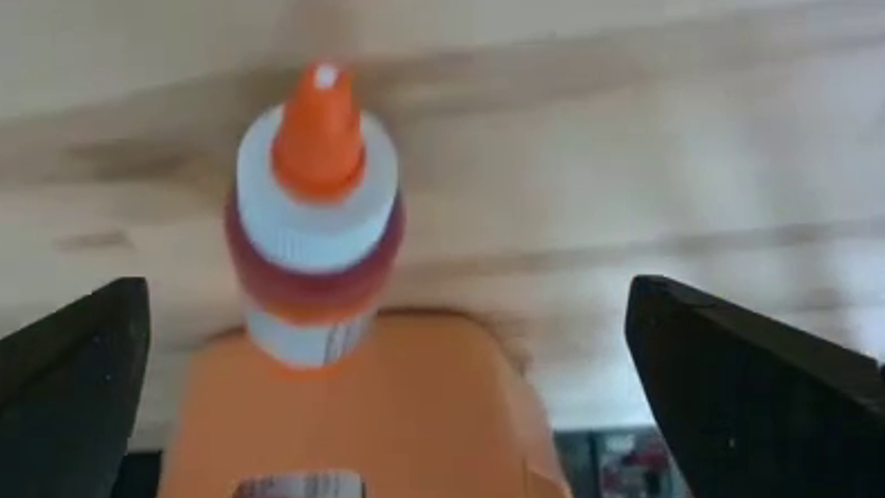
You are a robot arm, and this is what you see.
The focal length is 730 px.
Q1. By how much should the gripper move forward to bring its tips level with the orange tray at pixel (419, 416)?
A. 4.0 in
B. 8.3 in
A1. A

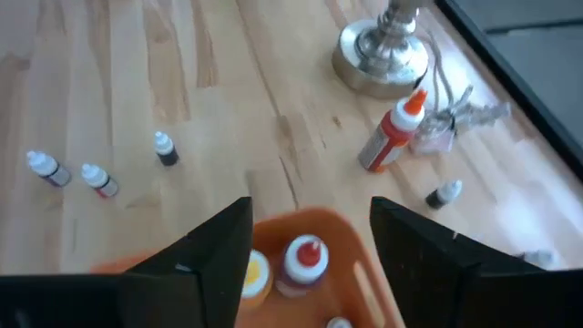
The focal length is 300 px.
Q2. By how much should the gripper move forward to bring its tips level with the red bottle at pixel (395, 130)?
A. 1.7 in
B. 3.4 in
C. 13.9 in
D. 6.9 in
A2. D

